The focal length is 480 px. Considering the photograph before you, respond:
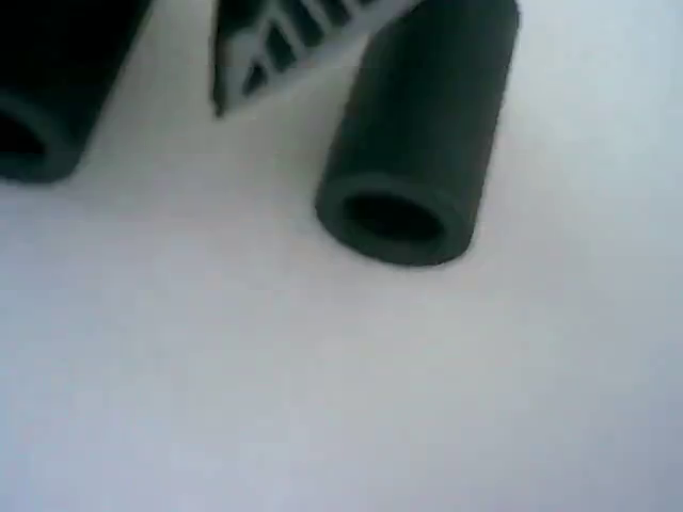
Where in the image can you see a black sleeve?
[410, 140]

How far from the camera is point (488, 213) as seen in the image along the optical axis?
125 mm
